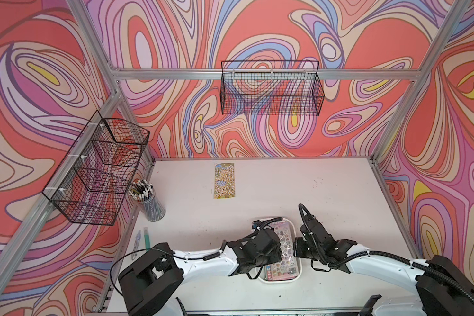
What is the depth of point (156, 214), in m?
0.973
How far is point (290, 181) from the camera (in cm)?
113.1
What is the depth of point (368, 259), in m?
0.557
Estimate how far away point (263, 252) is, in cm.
67.3
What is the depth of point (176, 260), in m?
0.472
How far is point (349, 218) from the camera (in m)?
1.007
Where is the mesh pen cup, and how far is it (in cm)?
(154, 211), 95.7 cm
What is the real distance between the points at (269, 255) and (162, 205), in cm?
59.0
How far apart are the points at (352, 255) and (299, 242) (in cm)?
21.9
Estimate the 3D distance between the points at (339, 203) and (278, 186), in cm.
28.4
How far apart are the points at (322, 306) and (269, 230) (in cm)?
34.6
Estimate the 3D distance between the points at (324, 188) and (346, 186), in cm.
10.8
